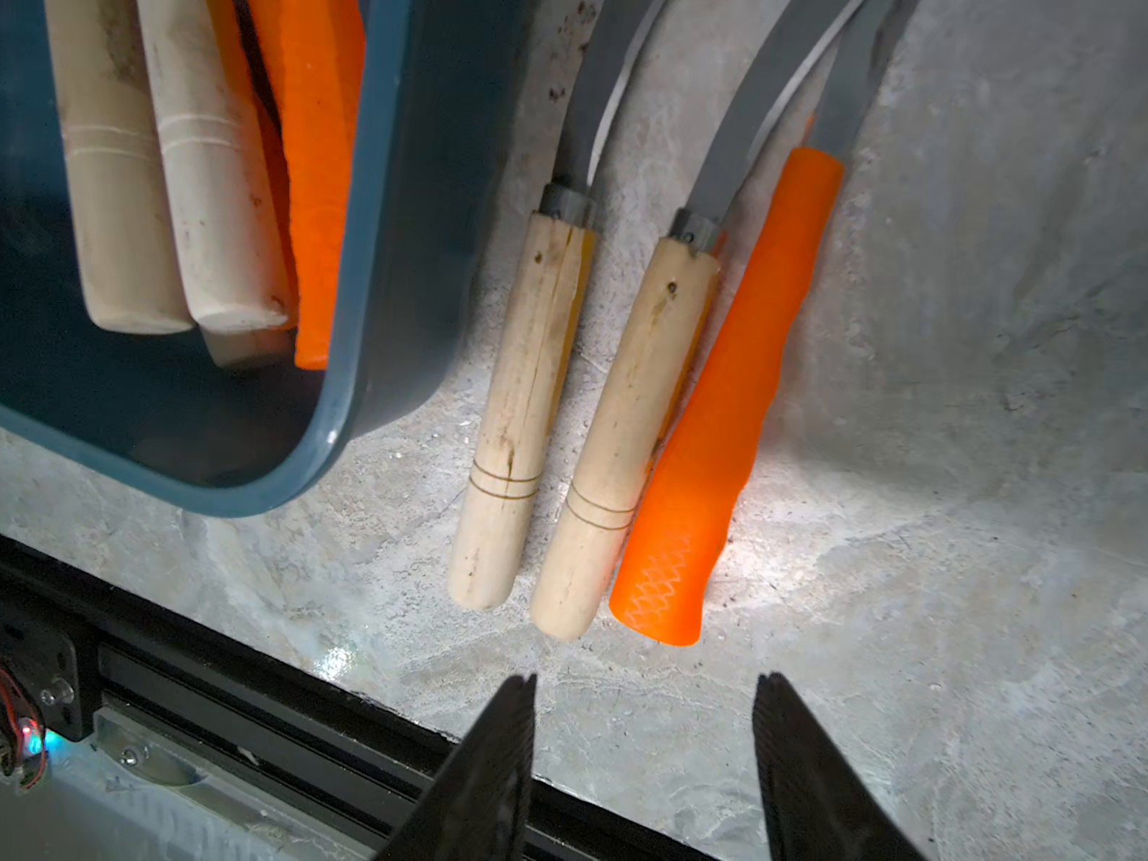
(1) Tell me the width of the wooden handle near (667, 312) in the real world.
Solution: 2.1cm
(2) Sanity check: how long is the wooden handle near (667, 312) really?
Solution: 12.2cm
